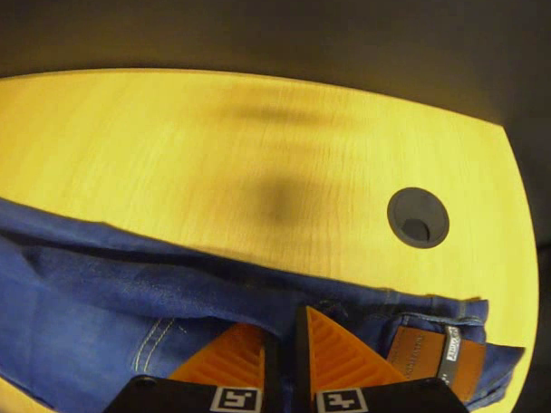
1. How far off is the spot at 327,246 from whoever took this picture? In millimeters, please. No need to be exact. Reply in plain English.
Looks like 177 millimetres.
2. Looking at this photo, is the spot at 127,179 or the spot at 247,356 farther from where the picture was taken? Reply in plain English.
The farther one is the spot at 127,179.
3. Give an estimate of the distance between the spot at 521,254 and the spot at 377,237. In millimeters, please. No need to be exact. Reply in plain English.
The distance is about 148 millimetres.
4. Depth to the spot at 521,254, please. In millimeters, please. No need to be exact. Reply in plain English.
Its depth is about 182 millimetres.
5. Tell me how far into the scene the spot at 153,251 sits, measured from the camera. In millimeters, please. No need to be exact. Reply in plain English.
It's roughly 164 millimetres from the lens.
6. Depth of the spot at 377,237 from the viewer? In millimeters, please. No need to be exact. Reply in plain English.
Approximately 182 millimetres.
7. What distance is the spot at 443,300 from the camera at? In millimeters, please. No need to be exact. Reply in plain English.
Roughly 164 millimetres.
